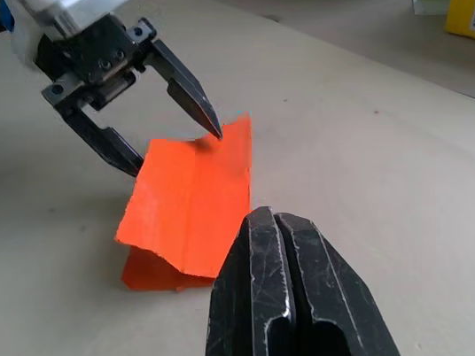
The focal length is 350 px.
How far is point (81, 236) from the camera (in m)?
0.22
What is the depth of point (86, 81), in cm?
19.1
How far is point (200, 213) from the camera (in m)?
0.21
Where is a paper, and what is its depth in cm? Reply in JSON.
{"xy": [190, 203], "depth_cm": 21.2}
